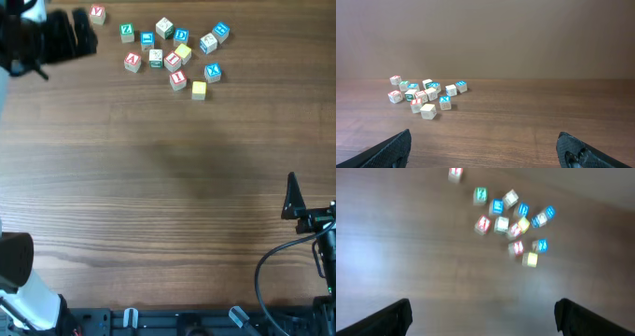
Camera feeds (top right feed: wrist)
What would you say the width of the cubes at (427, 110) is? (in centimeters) 3.8
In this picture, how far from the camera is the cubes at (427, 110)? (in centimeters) 39.8
